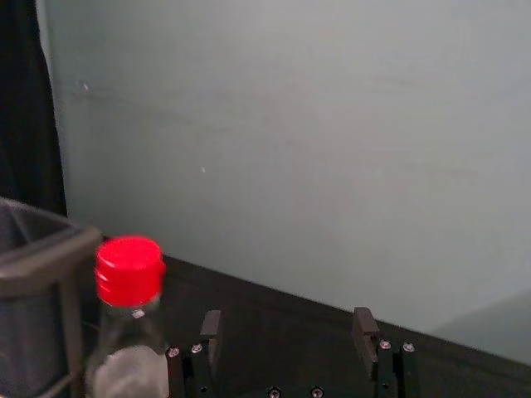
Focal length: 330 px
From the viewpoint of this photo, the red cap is six inches away.
